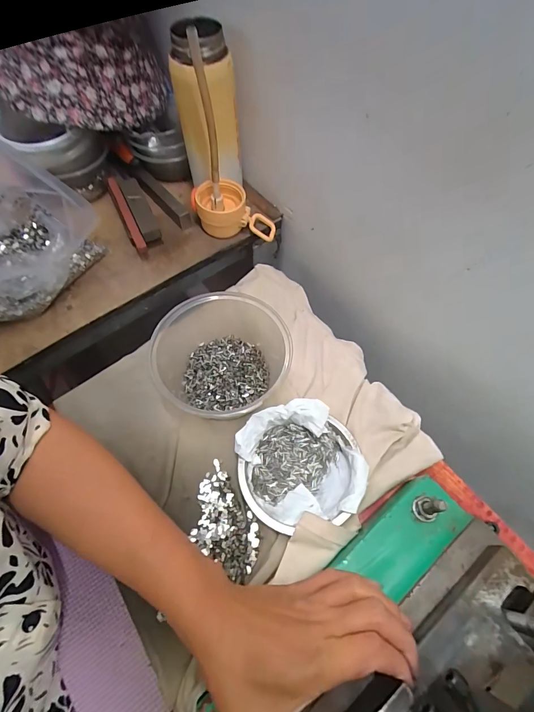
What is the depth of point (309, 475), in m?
0.333
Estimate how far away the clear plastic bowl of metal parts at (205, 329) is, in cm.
37.8
